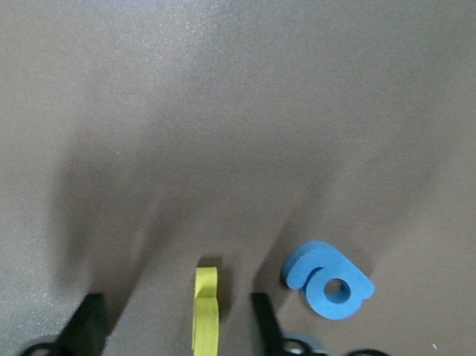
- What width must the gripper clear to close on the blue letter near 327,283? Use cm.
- 2.3 centimetres
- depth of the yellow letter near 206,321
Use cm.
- 13.6 centimetres
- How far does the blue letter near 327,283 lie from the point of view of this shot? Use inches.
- 6.2 inches
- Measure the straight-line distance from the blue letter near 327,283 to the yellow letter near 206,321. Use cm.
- 5.4 centimetres
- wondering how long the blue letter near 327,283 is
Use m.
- 0.035 metres
